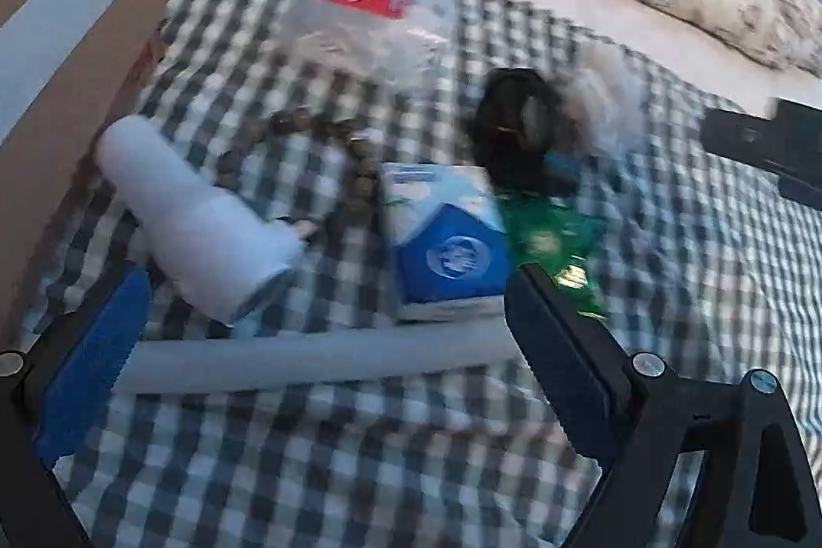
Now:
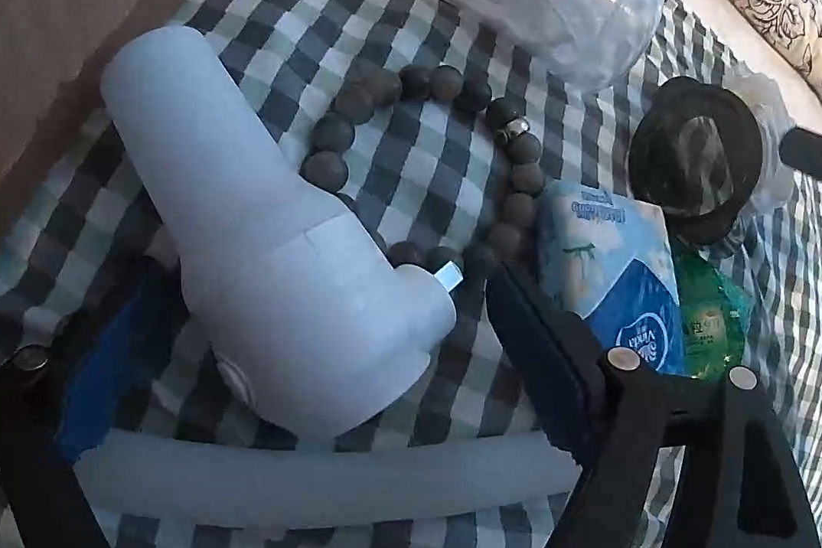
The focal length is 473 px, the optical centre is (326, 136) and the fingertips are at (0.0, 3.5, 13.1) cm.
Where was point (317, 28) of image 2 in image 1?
[218, 101]
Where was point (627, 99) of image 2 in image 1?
[468, 96]
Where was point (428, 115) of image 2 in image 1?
[293, 141]
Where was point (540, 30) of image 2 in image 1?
[368, 69]
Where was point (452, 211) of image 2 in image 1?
[315, 196]
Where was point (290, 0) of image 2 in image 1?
[198, 87]
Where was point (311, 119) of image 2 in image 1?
[216, 156]
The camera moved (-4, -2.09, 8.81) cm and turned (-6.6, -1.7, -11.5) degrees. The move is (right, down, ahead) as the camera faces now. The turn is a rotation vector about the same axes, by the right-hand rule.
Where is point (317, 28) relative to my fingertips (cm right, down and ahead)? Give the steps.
Match in image 1: (218, 101)
Lens distortion: small
Without the rotation = (218, 101) rotated by (6.6, 1.7, 11.5) degrees = (246, 26)
Parallax in x = 246 − 317 = -71 px
Pixels from centre = 246 − 326 = -80 px
Depth = (focal length × move right − pixels from centre × move ahead) / parallax = (473 × (-4) − (-80) × 8.81) / (-71) = (-1892 − (-704.8)) / (-71) = -1187.2 / (-71) = 16.7 cm
Right of the camera = (x − centre x) × depth / focal length = (317 − 326) × 16.7 / 473 = -0.3 cm
Down from the camera = (y − centre y) × depth / focal length = (28 − 136) × 16.7 / 473 = -3.8 cm
Offset = (right, down, depth) − fingertips = (-0.3, -3.8, 16.7) − (0.0, 3.5, 13.1) = (-0.3, -7.3, 3.6) cm
Between the fingers? no
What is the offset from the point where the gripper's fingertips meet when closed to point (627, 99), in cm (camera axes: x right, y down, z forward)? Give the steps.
Match in image 1: (468, 96)
Lens distortion: too large to triangulate
Estimated depth ≈ 18.9 cm
Right of the camera ≈ 14.2 cm
Down from the camera ≈ -1.8 cm
Offset = (right, down, depth) − fingertips = (14.2, -1.8, 18.9) − (0.0, 3.5, 13.1) = (14.2, -5.3, 5.8) cm
Between the fingers? no
